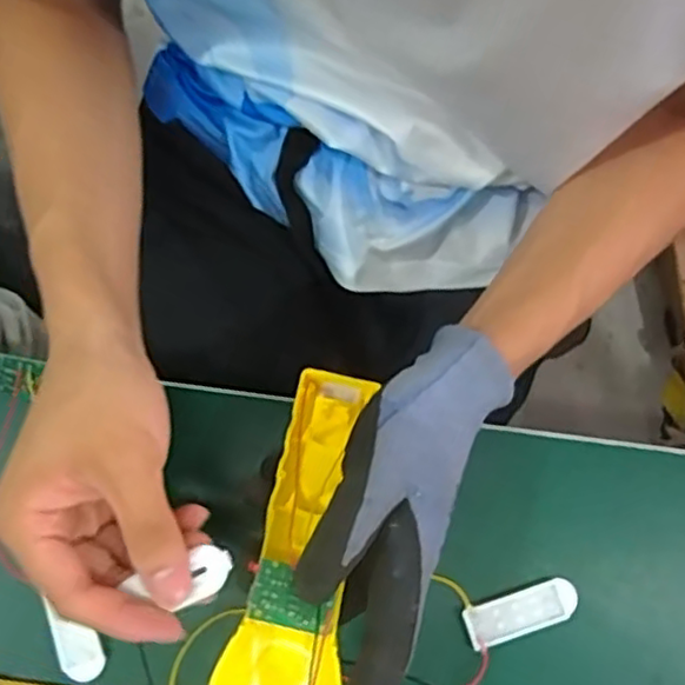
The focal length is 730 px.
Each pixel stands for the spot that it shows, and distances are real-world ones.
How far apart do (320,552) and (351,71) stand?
0.906 ft

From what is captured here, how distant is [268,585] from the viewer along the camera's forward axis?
31.2cm

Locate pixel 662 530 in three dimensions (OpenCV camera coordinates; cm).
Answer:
(17.0, 10.0, 38.9)

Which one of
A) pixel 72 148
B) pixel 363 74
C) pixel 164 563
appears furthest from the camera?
pixel 363 74

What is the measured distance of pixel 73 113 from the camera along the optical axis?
387mm

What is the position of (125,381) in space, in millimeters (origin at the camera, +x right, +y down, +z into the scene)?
(-92, 17, 310)

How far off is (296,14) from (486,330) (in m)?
0.206

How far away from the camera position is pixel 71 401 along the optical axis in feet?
0.982

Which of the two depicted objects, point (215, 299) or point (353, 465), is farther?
point (215, 299)

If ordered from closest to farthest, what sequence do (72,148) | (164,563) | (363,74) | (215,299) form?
1. (164,563)
2. (72,148)
3. (363,74)
4. (215,299)

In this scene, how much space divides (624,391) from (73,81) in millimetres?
1007

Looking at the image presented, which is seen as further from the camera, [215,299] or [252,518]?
[215,299]

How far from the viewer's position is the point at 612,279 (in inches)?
15.13

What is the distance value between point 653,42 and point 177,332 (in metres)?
0.310

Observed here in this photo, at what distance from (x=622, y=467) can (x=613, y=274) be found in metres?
0.104

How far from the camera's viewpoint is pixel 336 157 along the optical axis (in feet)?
1.503

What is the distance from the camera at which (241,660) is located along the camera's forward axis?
30.6 cm

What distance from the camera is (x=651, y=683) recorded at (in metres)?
0.372

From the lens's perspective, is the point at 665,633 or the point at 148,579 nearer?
the point at 148,579

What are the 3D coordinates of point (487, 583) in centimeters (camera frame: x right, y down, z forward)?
(7.6, 12.5, 38.0)

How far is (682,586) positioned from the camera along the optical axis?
383 millimetres

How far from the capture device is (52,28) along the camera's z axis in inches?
15.46

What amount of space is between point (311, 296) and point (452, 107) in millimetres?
157
